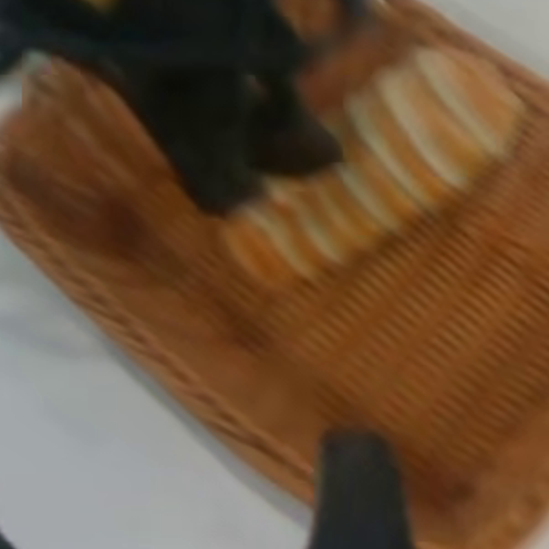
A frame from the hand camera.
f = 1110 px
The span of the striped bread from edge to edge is 5.9 centimetres.
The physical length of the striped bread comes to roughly 14.4 centimetres.
